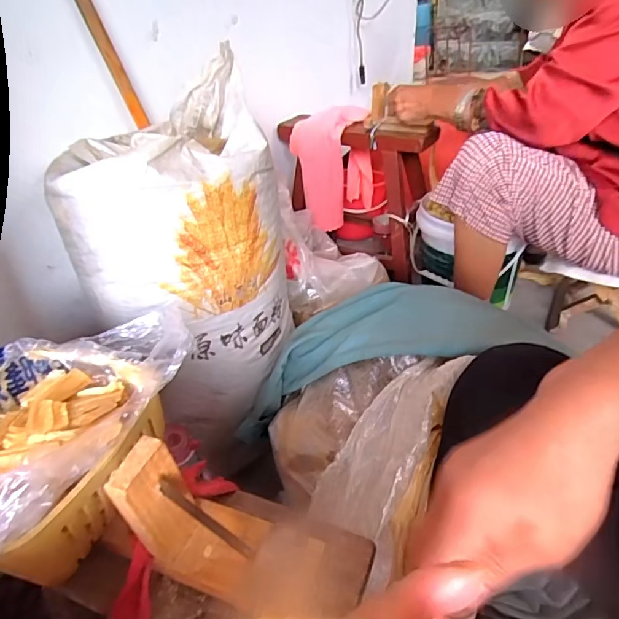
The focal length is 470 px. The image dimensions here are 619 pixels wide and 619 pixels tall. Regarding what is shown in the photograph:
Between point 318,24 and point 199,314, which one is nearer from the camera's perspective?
point 199,314

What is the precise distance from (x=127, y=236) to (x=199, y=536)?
1.199ft

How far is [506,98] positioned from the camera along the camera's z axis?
0.795m

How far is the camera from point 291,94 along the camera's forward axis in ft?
6.070

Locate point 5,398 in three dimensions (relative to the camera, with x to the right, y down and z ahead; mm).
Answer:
(-294, 86, 453)

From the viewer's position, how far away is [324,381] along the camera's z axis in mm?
640

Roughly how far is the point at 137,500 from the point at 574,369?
0.284 metres

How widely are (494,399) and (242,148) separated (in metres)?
0.437

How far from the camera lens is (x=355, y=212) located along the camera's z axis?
1.419 metres

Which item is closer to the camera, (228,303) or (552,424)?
(552,424)

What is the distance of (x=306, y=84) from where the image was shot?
1.816 meters

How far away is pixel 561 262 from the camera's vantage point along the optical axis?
0.979 metres

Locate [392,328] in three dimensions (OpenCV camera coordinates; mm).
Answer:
(108, 25, 613)

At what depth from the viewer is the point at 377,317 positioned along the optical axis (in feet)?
2.159

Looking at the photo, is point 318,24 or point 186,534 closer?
point 186,534

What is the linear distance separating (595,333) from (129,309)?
3.240 ft

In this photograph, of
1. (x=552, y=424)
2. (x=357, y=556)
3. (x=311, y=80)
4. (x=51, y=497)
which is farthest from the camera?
(x=311, y=80)

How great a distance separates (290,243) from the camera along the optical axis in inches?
36.84

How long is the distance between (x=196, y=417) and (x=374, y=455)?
0.297 meters

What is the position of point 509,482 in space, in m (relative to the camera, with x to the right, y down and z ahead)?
(0.099, 0.086, 0.231)

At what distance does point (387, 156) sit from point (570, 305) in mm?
554

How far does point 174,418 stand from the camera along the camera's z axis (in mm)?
683

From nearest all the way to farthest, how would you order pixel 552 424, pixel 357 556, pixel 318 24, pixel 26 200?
pixel 552 424 → pixel 357 556 → pixel 26 200 → pixel 318 24
